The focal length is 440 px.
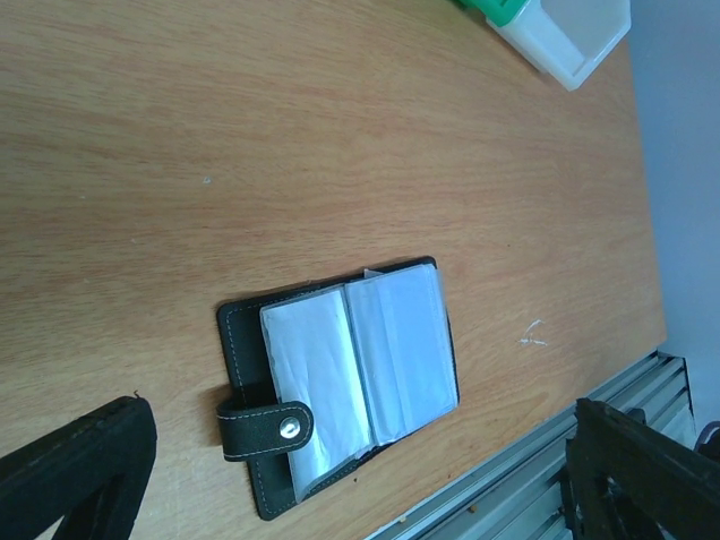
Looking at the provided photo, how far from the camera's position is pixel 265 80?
231 millimetres

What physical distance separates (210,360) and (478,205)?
237mm

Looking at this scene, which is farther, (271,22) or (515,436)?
(515,436)

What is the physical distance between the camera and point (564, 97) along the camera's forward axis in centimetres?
47.2

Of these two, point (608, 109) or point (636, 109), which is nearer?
point (608, 109)

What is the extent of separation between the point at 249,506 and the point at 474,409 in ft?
0.587

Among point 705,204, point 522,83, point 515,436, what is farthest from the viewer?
point 705,204

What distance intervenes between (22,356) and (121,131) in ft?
0.312

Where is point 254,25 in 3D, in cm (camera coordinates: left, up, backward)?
(5.5, 12.8, -22.9)

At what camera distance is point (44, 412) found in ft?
0.521

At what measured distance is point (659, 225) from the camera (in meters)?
0.643

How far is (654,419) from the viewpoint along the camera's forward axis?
0.554 metres

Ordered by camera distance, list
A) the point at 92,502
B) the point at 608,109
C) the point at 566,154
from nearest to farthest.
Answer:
1. the point at 92,502
2. the point at 566,154
3. the point at 608,109

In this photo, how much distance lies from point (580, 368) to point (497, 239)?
18.0 centimetres

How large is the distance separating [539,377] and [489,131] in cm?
21.5

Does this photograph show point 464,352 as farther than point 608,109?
No

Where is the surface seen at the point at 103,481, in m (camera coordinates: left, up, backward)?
(0.045, -0.037, -0.078)

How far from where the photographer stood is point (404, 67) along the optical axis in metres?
0.305

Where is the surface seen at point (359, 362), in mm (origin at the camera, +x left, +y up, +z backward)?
(0, -52, -247)

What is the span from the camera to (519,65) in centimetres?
41.2

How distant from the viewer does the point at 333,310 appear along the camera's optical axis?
239 mm

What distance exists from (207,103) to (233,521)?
0.638ft

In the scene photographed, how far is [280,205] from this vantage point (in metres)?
0.231
